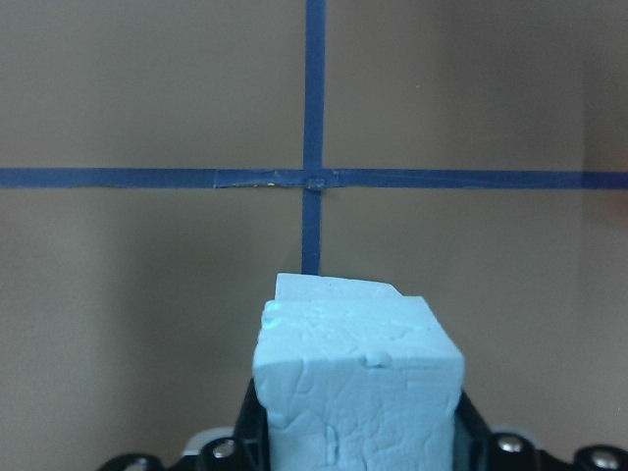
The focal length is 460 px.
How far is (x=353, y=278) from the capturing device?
250 millimetres

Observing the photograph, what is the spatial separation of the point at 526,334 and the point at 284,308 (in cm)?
17.3

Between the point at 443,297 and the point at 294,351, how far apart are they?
14.7 cm

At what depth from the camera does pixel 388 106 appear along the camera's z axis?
23.9 cm

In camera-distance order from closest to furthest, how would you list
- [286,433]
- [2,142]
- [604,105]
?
[286,433] < [2,142] < [604,105]

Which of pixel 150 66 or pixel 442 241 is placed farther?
pixel 442 241

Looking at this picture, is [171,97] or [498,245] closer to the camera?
[171,97]

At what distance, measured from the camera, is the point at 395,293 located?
0.24 metres

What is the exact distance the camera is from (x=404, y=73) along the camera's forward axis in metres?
0.24

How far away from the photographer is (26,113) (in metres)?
0.22

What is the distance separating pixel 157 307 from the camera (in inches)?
9.56

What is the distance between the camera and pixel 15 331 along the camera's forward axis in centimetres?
23.8

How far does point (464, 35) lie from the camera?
0.781ft

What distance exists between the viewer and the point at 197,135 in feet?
0.76

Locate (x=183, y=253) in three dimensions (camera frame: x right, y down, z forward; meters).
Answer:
(-0.072, 0.010, 0.240)

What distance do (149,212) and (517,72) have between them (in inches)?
8.14

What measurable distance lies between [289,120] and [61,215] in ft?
0.41

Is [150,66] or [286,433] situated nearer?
[286,433]

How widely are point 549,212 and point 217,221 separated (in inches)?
7.15

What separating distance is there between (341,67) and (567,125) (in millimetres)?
127

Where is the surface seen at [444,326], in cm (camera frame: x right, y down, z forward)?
(6.9, 5.1, 25.8)

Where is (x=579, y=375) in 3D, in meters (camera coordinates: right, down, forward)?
(0.151, 0.083, 0.269)

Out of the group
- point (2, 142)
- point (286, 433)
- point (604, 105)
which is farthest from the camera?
point (604, 105)
